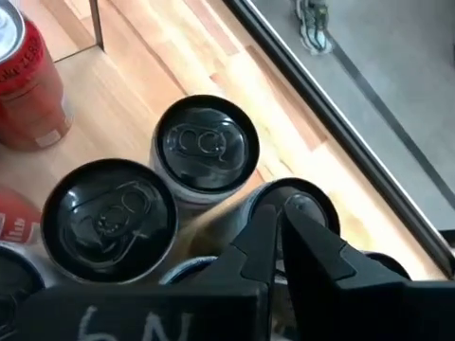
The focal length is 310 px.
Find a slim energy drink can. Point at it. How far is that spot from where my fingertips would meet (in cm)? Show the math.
Where the fingertips would meet: at (283, 222), depth ≈ 10.9 cm
Slim energy drink can: at (205, 141), depth ≈ 16.0 cm
Ahead = object depth − fingertip depth = 16.0 − 10.9 = 5.1 cm
Right of the fingertips ≈ -3.6 cm
Down from the fingertips ≈ -3.3 cm
Distance = √(ahead² + right² + down²) = √(5.1² + (-3.6)² + (-3.3)²) = 7.1 cm
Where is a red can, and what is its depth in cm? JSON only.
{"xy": [9, 98], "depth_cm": 18.2}
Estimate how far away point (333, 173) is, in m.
0.423
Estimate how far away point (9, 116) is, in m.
0.198
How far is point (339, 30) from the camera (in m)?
1.783
